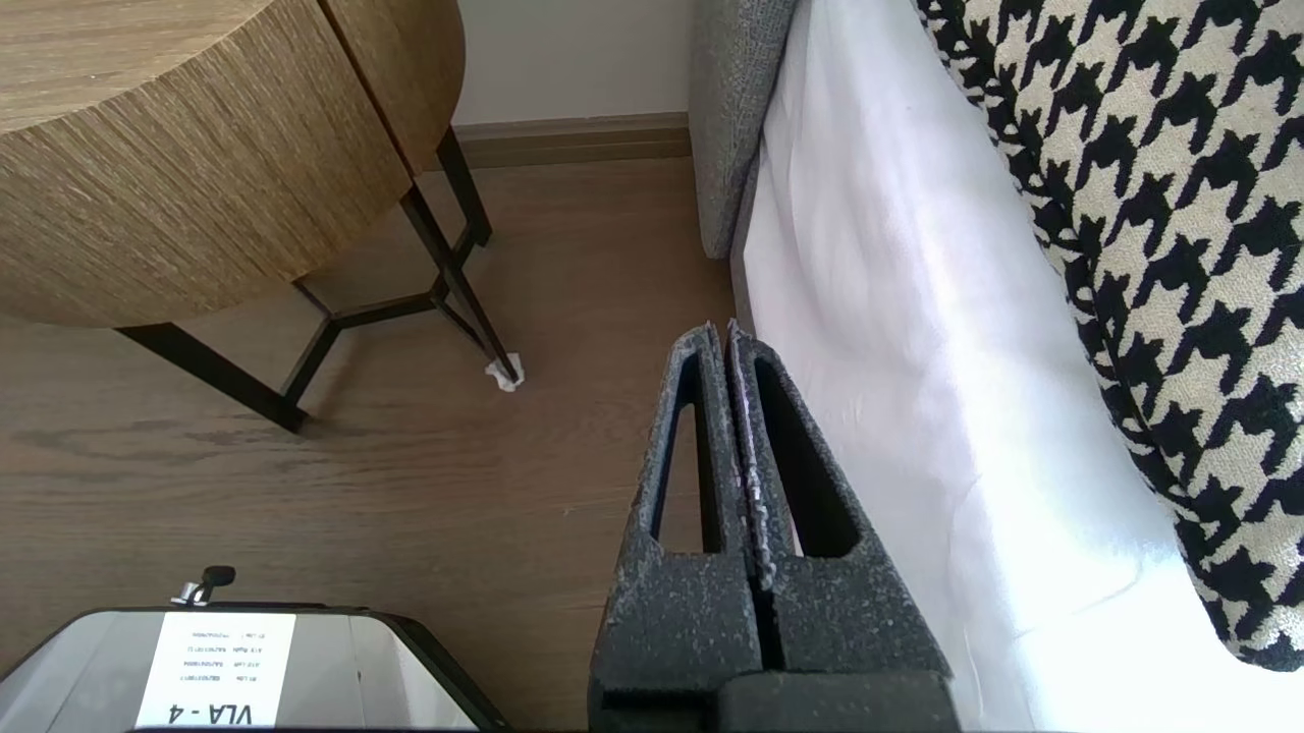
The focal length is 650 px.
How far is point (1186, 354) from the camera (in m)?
0.18
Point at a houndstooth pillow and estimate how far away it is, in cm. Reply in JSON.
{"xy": [1138, 98], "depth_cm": 19.2}
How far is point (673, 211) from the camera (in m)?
1.01
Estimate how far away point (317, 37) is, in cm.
32.3
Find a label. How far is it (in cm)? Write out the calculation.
Location: (215, 683)
Opposite edges: (151, 669), (285, 669)
Size in pixels = 285 - 151 = 134 px
Actual size ~ 10.2 cm
Depth = focal length * actual size / size in pixels = 650 * 10.2 / 134 = 49.5 cm
